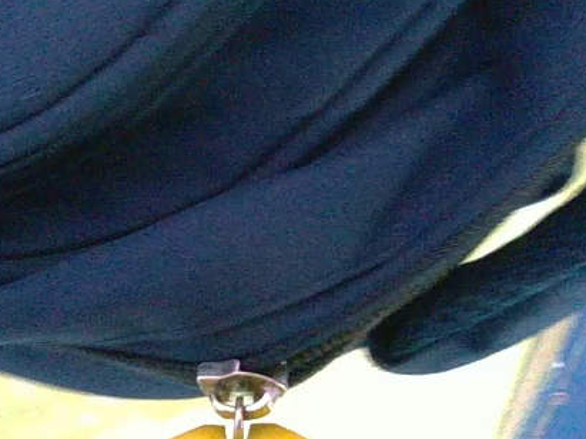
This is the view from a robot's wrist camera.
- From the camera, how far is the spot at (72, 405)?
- approx. 188 millimetres
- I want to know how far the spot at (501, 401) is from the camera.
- approx. 235 millimetres
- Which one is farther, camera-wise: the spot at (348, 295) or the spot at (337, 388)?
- the spot at (337, 388)
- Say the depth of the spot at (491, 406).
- approx. 235 millimetres
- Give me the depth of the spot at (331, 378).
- approx. 214 millimetres
